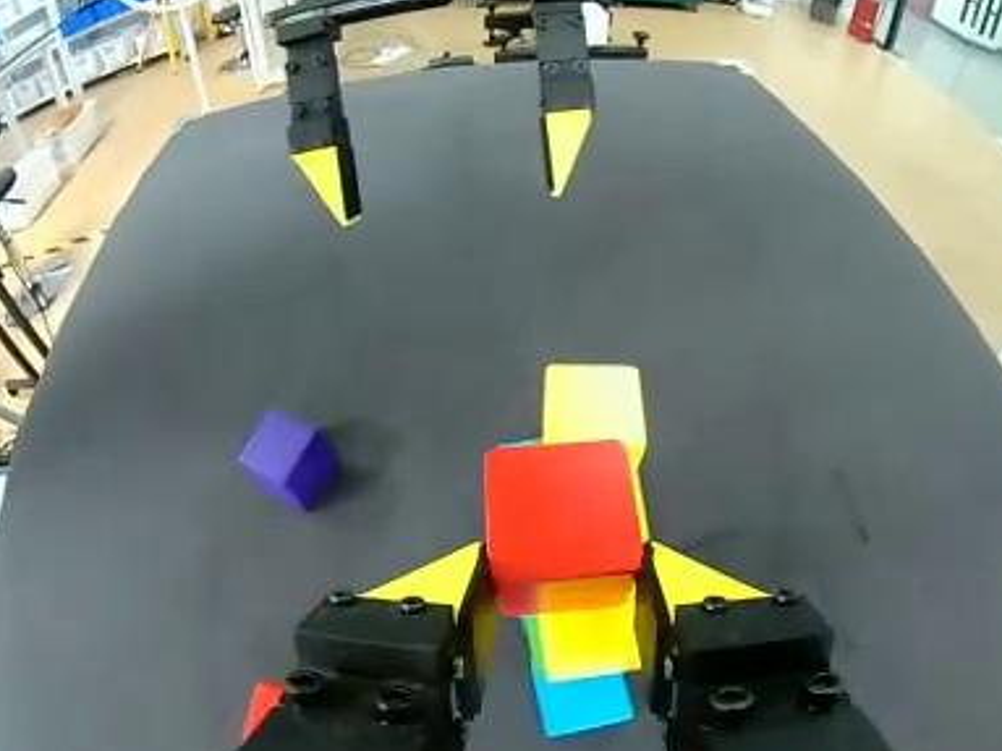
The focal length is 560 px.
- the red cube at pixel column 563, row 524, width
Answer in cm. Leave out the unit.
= 2.9
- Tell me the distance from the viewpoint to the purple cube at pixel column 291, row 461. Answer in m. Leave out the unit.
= 0.208
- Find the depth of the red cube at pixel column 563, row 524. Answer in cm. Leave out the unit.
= 10.0
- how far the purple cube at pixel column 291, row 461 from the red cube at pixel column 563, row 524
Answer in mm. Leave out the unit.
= 163
